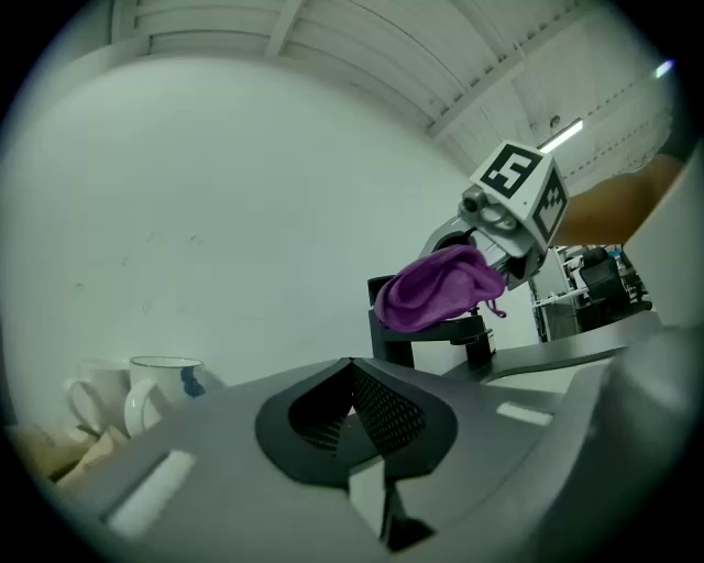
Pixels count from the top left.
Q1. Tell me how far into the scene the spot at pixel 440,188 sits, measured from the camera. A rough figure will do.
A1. It's about 714 mm away.

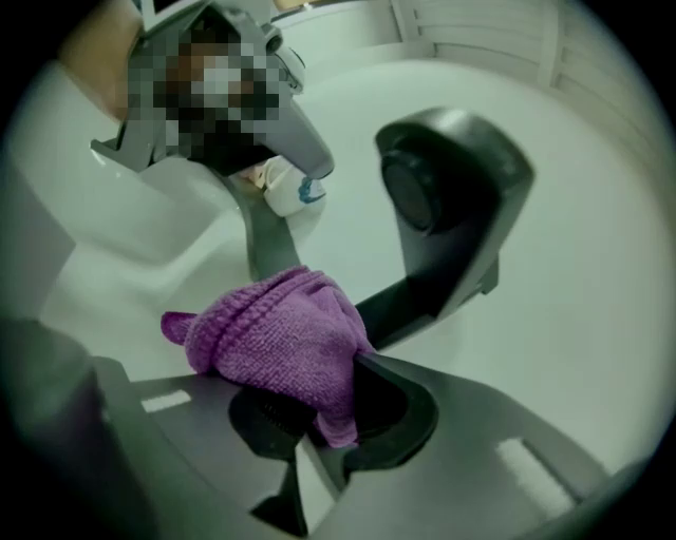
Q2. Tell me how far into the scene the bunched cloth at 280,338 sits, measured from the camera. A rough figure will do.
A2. It's about 67 mm away.

